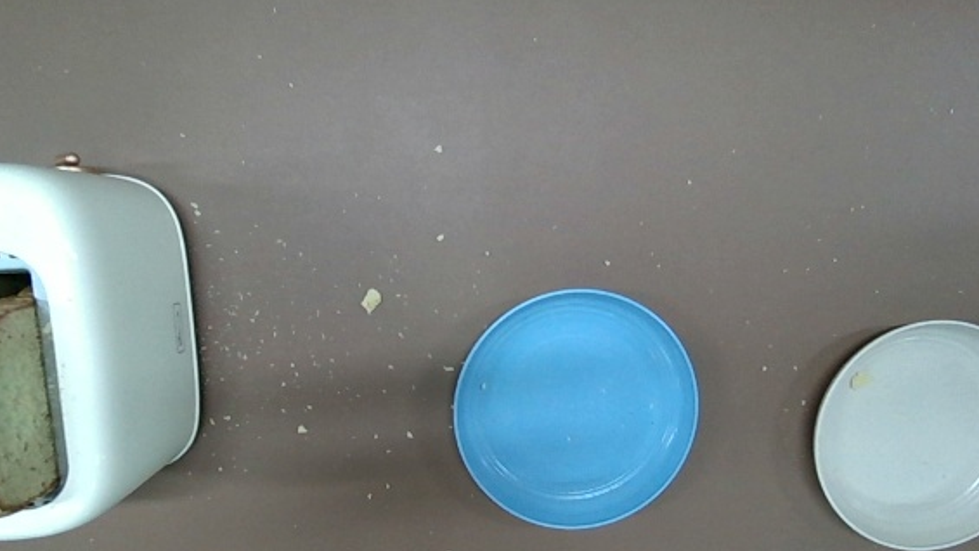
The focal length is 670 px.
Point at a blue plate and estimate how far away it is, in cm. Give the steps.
Location: (576, 408)
Endpoints: (453, 409), (699, 409)
Size in the image = 699 - 453 = 246 px
Real size ~ 20.0 cm
Distance from the camera = focal length * real size / size in the image = 670 * 20.0 / 246 = 54.5 cm
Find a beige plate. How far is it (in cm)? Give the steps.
Location: (917, 434)
Endpoints: (912, 324), (912, 550)
Size in the image = 550 - 324 = 226 px
Real size ~ 19.2 cm
Distance from the camera = focal length * real size / size in the image = 670 * 19.2 / 226 = 56.9 cm
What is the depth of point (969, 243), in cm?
55.6
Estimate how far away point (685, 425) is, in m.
0.550
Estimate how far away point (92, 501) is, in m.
0.396
